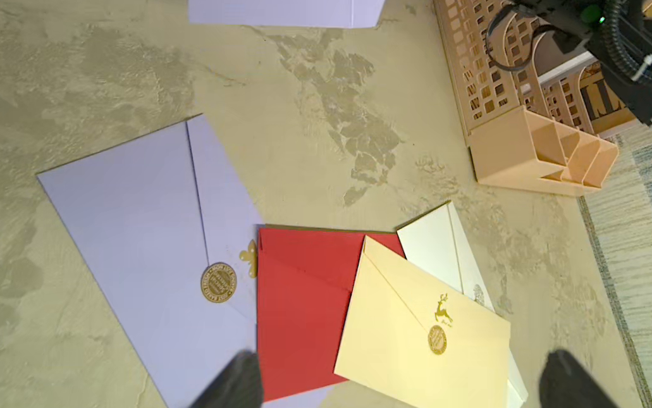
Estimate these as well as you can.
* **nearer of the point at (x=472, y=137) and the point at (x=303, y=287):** the point at (x=303, y=287)
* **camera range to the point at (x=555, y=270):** 60cm
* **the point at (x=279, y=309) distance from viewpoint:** 34cm
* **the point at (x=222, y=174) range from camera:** 34cm
